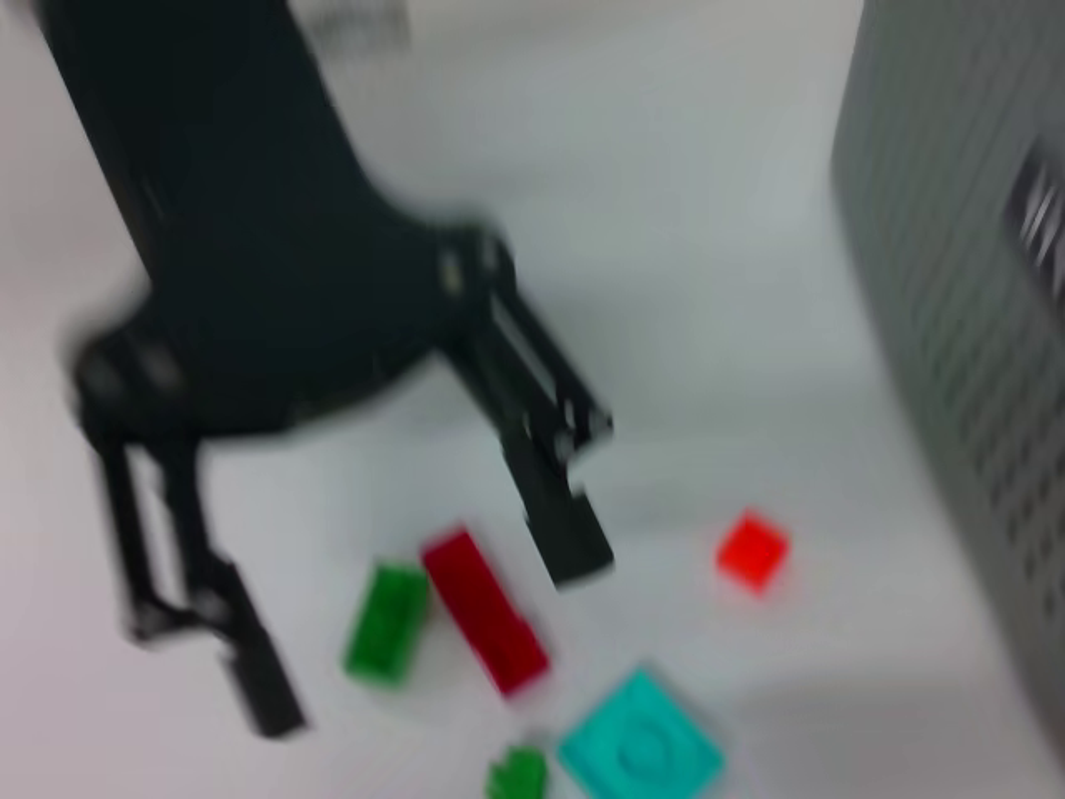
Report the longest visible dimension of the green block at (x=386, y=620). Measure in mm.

34 mm.

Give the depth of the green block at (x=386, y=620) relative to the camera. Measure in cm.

28.4 cm.

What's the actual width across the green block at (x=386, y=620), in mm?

18 mm.

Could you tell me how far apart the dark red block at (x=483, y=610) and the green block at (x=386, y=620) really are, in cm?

2.7 cm.

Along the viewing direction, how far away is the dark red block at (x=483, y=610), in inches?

11.3 in.

